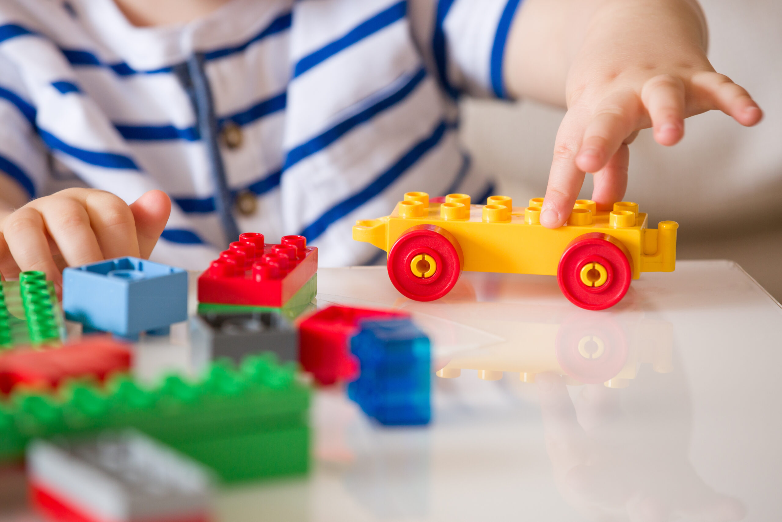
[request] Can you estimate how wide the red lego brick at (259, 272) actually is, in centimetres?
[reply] 2.7
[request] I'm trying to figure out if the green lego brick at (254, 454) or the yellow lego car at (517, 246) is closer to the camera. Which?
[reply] green lego brick
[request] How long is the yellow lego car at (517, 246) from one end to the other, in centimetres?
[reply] 12.8
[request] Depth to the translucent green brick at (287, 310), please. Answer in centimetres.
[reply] 40.1
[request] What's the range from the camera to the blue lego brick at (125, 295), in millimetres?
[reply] 371
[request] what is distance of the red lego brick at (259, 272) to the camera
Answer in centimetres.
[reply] 39.4
